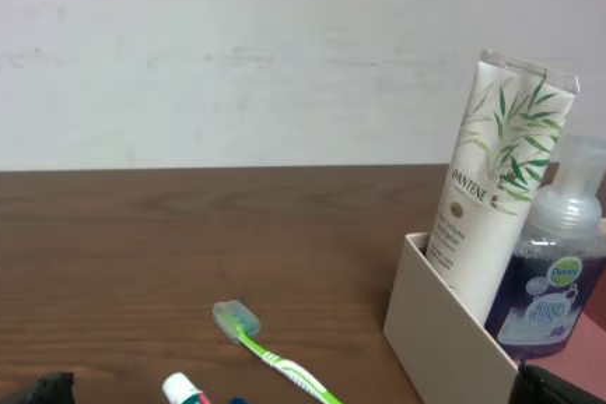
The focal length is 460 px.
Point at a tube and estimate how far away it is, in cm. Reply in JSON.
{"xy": [522, 97], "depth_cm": 22.8}
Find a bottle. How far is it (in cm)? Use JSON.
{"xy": [563, 252], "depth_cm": 29.1}
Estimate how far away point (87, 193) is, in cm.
53.3
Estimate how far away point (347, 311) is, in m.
0.38
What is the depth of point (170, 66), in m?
0.54
